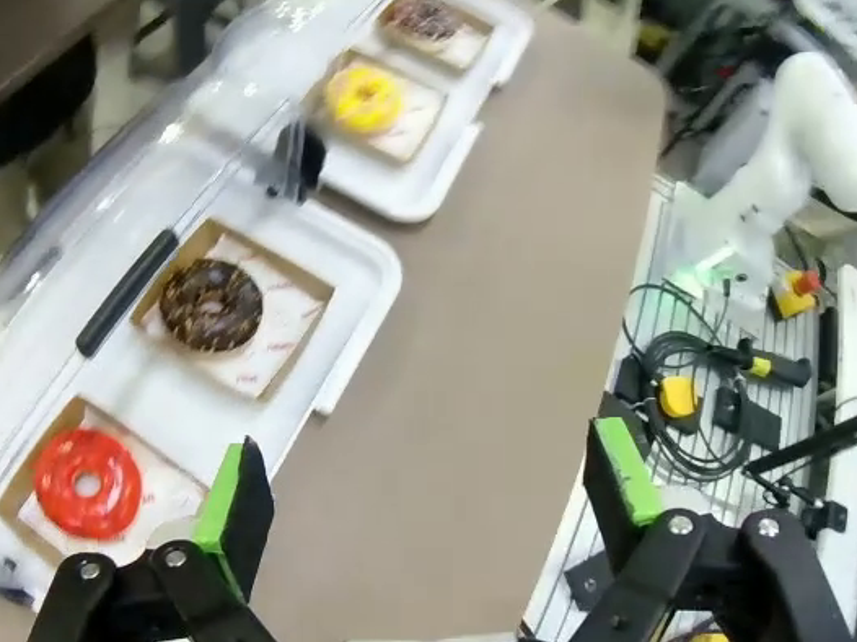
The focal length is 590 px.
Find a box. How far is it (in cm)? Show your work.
Position in the image: (297, 297)
Edges: (194, 367), (270, 250)
Size in the image = √((270 − 194)² + (367 − 250)²) = 140 px
True size ≈ 13.1 cm
Depth = focal length × true size / size in the image = 590 × 13.1 / 140 = 55.2 cm
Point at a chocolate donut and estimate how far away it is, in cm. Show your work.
Position in the image: (209, 305)
Edges: (160, 305), (261, 305)
Size in the image = 261 − 160 = 101 px
True size ≈ 9.0 cm
Depth = focal length × true size / size in the image = 590 × 9.0 / 101 = 52.6 cm
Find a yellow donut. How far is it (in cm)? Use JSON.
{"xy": [365, 96], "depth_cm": 66.7}
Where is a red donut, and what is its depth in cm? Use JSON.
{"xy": [75, 455], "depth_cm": 41.7}
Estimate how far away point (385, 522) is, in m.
0.483
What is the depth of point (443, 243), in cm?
63.3
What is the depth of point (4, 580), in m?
0.351
